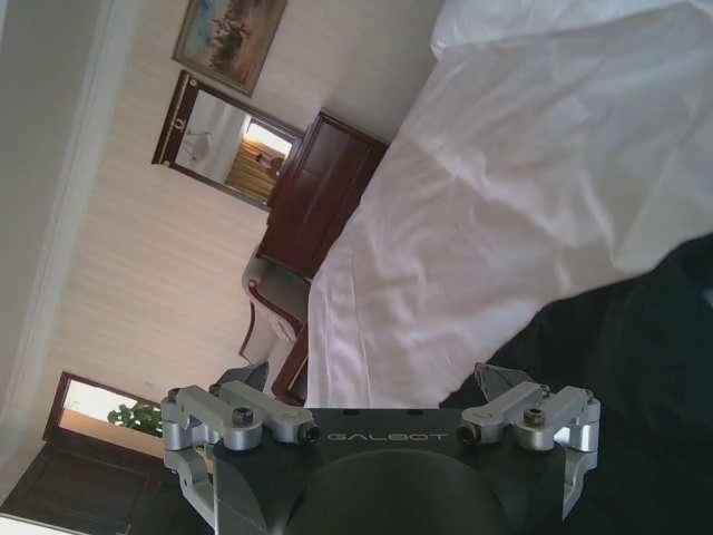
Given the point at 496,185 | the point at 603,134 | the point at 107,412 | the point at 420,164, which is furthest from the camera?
the point at 107,412

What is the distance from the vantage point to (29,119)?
107.34 inches

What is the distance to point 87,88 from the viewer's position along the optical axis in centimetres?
319.6

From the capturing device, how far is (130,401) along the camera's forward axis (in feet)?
14.934

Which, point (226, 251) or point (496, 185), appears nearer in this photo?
point (496, 185)

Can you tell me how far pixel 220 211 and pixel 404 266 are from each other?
10.069 ft

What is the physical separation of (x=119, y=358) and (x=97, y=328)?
364mm

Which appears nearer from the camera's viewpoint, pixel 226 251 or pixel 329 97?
pixel 329 97

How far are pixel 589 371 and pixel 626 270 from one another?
9.8 cm

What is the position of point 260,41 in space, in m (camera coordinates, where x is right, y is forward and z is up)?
(-0.674, 3.164, 1.666)

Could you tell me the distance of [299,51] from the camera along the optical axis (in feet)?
10.525

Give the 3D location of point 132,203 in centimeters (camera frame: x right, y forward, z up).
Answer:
(-182.8, 360.0, 55.5)

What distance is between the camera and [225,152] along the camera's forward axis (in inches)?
135.26

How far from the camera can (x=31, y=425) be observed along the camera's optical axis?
4417 mm

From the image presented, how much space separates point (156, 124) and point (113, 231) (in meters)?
1.003

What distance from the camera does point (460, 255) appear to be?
2.214 ft

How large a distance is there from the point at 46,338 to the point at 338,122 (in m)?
3.398

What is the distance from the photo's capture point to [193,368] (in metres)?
4.262

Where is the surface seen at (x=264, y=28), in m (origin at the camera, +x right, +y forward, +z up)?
(-0.636, 3.133, 1.747)

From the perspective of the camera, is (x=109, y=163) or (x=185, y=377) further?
(x=185, y=377)

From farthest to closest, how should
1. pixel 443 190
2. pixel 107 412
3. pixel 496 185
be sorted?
1. pixel 107 412
2. pixel 443 190
3. pixel 496 185

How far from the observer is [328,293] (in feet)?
4.754

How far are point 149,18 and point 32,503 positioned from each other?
431.5 centimetres
